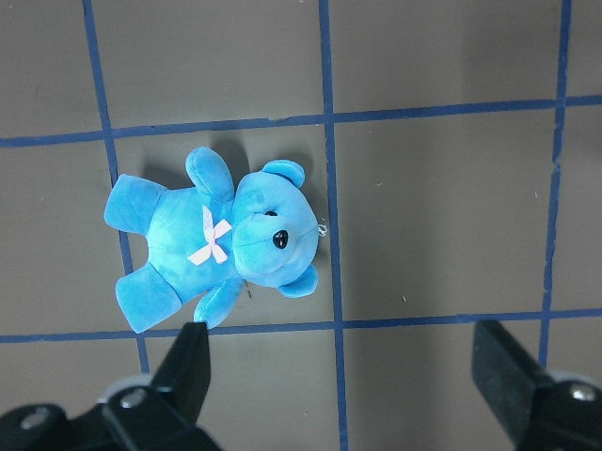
1. Determine the additional camera distance of the surface at (46, 145) over the surface at (202, 333). Give it in cm. Digits only.
34
